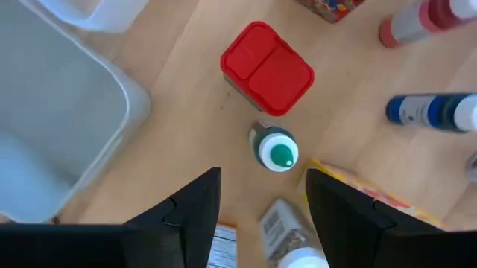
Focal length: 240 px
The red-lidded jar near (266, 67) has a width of 6.6 centimeters.
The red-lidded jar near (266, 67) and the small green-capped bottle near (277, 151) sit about 6.3 centimeters from each other.
